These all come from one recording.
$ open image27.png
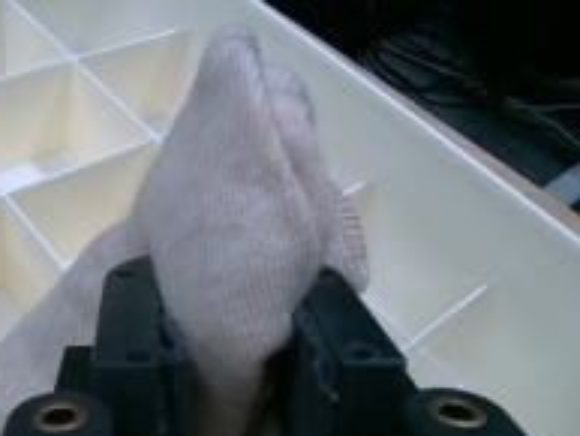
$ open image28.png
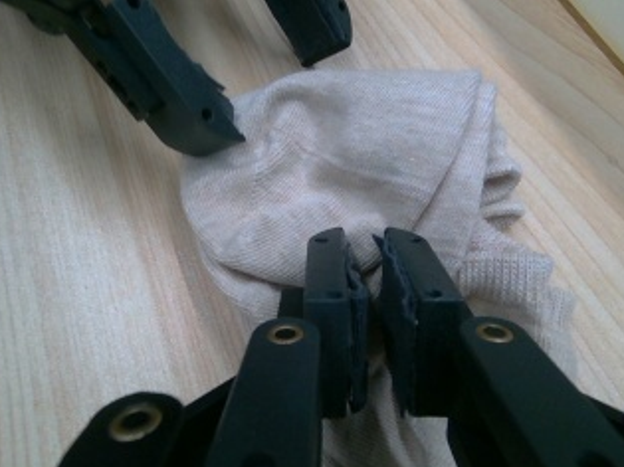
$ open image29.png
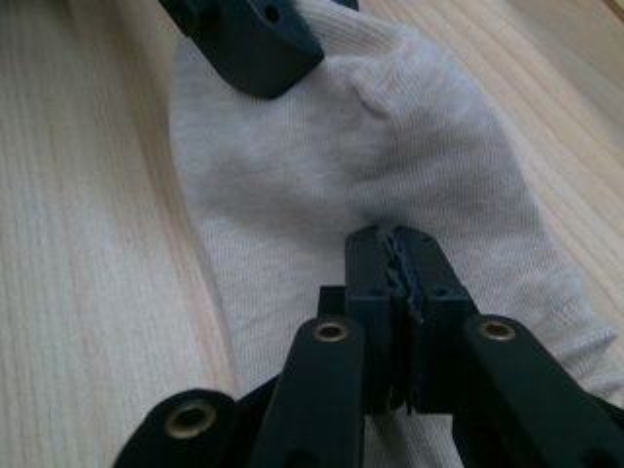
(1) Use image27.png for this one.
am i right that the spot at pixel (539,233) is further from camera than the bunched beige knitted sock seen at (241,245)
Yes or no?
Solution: yes
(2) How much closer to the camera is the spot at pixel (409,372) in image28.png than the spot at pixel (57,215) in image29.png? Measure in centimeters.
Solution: 5.8 centimeters
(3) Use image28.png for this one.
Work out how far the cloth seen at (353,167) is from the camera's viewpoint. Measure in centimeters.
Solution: roughly 9.4 centimeters
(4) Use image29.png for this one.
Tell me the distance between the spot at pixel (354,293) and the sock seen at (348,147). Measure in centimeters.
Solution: roughly 3.3 centimeters
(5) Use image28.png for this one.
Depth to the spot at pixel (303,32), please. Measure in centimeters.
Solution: roughly 14.3 centimeters
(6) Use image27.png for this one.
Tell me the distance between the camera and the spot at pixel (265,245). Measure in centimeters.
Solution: roughly 8.5 centimeters
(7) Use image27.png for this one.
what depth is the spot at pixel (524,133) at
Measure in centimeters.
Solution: roughly 164.8 centimeters
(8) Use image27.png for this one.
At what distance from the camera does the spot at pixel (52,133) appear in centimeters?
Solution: roughly 26.9 centimeters
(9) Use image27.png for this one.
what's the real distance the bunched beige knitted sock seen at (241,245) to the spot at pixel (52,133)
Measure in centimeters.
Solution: roughly 21.1 centimeters
